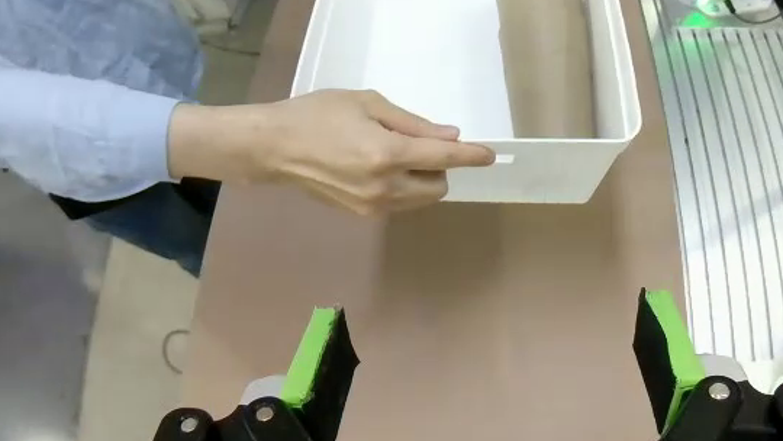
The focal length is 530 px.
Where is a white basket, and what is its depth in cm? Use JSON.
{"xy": [403, 26], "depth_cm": 56.7}
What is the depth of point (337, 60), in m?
0.469
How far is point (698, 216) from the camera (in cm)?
71.3
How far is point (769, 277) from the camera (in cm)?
64.5
